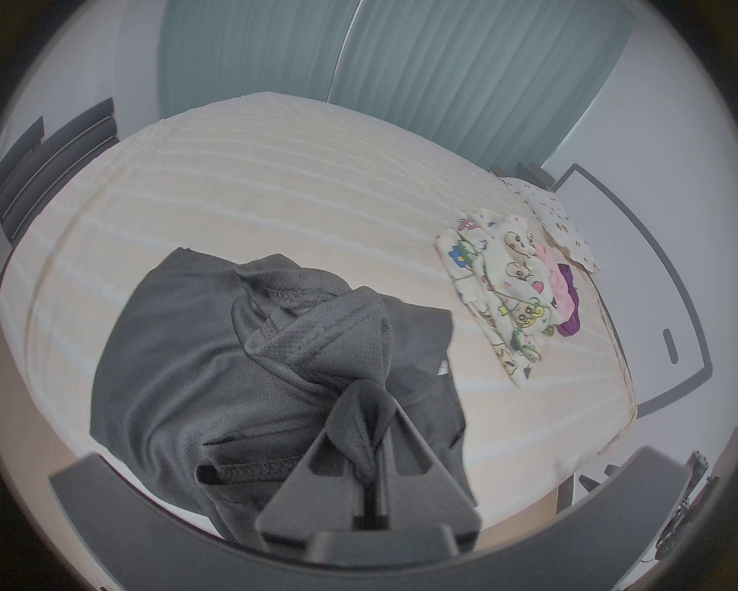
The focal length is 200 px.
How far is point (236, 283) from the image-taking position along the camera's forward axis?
0.501ft

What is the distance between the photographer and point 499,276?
0.25 meters

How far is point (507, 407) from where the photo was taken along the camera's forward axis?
19.6 cm

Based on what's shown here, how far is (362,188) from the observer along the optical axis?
337 mm

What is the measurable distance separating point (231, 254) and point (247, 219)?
61mm

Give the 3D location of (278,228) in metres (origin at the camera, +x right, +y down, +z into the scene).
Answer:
(-0.108, -0.081, 0.225)

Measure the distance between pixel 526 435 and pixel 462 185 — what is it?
0.69 meters

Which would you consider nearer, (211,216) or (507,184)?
(211,216)

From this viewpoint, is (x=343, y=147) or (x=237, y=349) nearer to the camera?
(x=237, y=349)

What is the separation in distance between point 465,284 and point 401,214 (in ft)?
0.54

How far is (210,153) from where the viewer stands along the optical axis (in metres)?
0.27

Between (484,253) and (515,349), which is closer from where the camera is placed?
(515,349)

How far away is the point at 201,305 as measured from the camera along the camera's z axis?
13.4cm

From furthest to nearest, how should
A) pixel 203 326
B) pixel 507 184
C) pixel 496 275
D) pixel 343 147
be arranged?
pixel 507 184 > pixel 343 147 > pixel 496 275 > pixel 203 326

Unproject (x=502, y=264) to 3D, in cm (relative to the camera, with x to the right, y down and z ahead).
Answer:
(19.8, -4.6, 25.7)

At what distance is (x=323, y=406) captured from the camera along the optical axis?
0.406 ft

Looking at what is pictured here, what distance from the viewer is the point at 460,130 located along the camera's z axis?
107.3 centimetres

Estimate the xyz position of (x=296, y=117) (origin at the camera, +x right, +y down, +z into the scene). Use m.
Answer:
(-0.233, -0.586, 0.501)

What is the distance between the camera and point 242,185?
24.5cm

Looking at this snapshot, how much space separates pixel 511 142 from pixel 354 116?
1.24 metres

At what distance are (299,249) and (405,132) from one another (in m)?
1.02

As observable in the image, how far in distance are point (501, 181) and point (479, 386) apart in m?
1.32

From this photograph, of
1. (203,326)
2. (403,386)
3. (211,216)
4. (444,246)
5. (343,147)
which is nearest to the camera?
(203,326)
